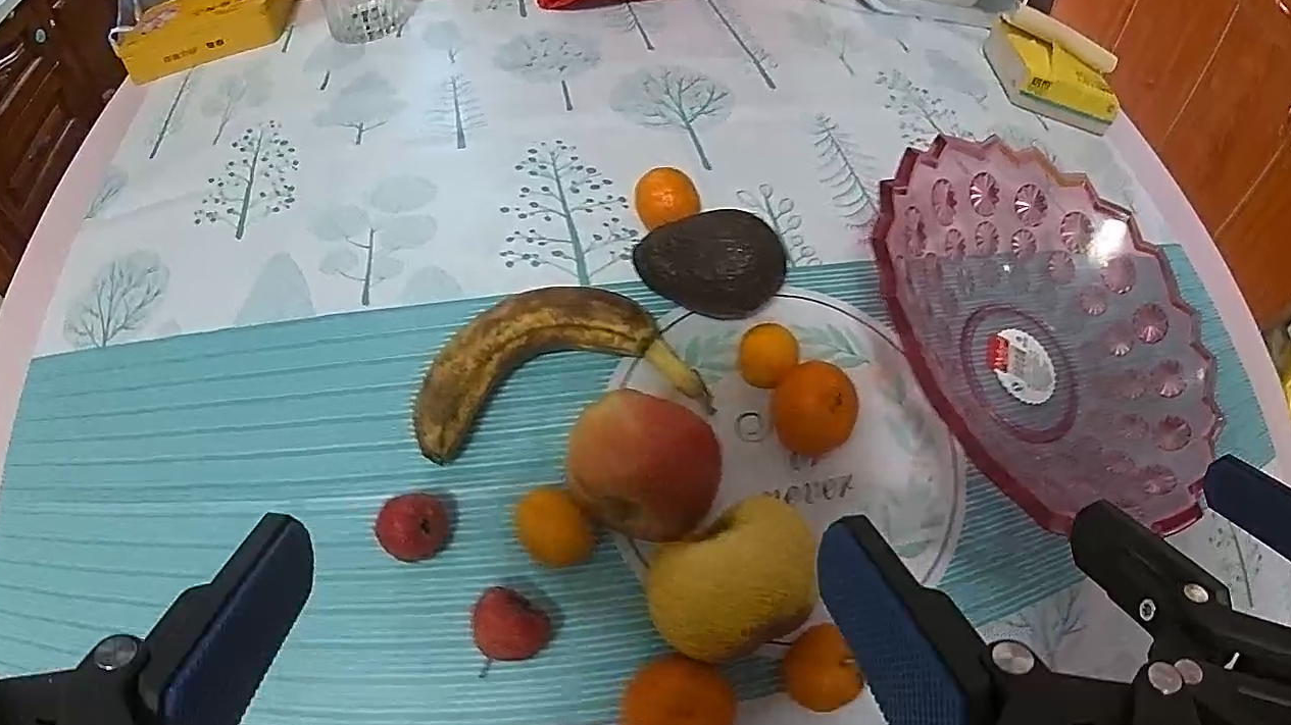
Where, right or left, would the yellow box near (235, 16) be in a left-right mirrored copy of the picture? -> Right.
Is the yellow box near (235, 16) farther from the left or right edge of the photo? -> Right.
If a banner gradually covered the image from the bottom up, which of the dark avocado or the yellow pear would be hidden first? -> The yellow pear.
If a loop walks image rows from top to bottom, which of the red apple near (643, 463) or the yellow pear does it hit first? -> The red apple.
